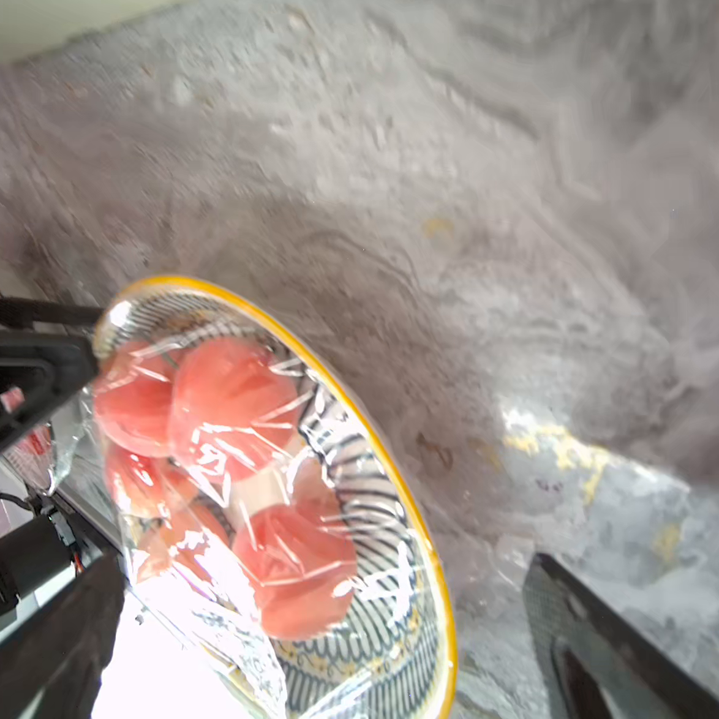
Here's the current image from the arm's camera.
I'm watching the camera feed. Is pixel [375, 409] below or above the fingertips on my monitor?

In the image, pixel [375, 409] is above the fingertips.

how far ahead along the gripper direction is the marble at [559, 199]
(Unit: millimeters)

I'd say 45 millimeters.

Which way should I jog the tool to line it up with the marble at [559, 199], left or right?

I'm going with right.

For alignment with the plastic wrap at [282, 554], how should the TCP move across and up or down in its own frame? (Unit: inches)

You'd move 0.5 inches to the left and 1.3 inches down.

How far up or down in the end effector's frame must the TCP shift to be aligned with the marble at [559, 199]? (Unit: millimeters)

The gripper's vertical error to the marble at [559, 199], expressed in its own frame, is 72 millimeters up.

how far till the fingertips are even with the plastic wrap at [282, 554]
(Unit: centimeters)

About 3.2 centimeters along the axis.

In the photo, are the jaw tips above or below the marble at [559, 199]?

In the photo, the jaw tips are below the marble at [559, 199].

